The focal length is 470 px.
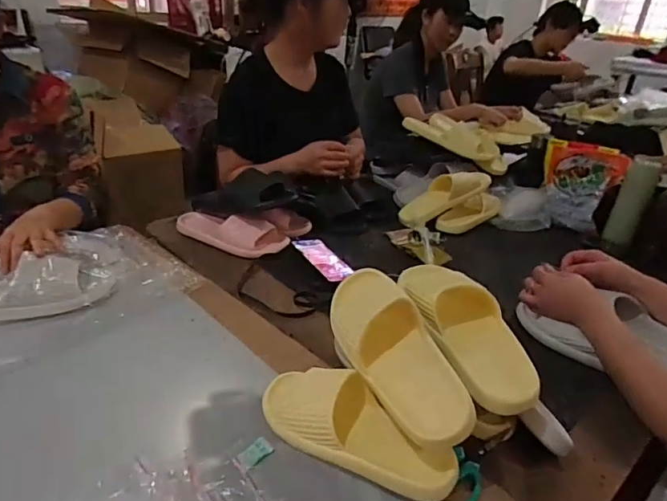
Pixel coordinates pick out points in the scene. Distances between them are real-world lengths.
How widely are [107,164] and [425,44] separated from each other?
158.7 cm

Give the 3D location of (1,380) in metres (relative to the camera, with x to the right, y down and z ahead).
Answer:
(-0.452, 0.176, 0.631)

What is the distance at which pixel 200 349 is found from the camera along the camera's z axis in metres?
0.716

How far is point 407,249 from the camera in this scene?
1.068m

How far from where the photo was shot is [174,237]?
105.3 cm

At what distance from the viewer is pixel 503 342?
59.1 centimetres

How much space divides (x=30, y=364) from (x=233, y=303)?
0.317m

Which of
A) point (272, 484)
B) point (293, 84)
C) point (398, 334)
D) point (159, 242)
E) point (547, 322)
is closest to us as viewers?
point (272, 484)

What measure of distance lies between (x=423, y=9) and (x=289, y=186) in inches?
49.40

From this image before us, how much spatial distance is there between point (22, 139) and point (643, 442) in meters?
1.265

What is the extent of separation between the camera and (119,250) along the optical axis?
861 mm

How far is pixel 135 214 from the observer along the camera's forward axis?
241.5 cm

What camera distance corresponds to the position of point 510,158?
58.23 inches

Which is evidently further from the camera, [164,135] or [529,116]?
[164,135]

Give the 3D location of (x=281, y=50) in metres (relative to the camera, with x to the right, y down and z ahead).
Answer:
(-0.139, -0.533, 1.273)

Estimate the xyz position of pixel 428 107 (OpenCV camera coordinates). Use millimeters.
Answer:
(426, -644, 2152)

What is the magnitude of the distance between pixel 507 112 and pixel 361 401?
174.2cm

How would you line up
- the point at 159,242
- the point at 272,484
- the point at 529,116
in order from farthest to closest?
the point at 529,116 > the point at 159,242 > the point at 272,484

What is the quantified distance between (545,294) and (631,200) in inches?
22.02

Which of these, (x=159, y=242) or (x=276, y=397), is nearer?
(x=276, y=397)

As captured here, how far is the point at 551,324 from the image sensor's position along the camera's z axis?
0.804 m

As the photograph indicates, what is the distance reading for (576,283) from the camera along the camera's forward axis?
2.600 feet

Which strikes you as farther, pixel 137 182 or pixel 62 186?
pixel 137 182
